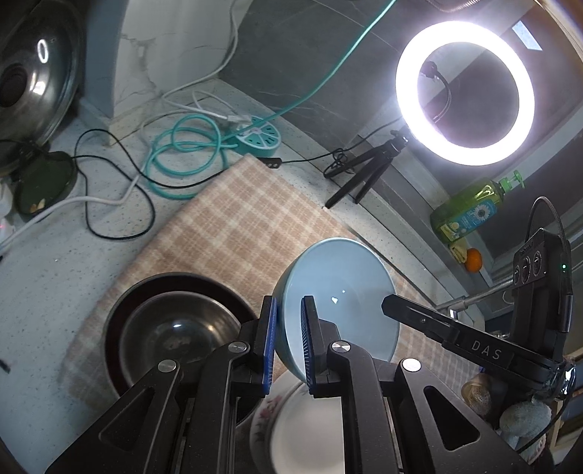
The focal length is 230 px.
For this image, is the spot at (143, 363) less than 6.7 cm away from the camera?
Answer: no
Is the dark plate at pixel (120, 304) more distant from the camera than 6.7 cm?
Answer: yes
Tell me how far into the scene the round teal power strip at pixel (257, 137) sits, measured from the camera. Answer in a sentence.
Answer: The camera is separated from the round teal power strip at pixel (257, 137) by 42.6 cm.
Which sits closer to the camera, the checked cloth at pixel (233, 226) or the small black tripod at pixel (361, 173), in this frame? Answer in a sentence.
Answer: Checking the checked cloth at pixel (233, 226) against the small black tripod at pixel (361, 173), the one with less depth is the checked cloth.
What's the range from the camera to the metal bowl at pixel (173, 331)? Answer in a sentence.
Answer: The distance between the lens and the metal bowl at pixel (173, 331) is 17.3 cm.
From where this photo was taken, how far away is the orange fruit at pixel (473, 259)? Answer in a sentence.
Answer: In camera coordinates, the orange fruit at pixel (473, 259) has a depth of 52.0 cm.
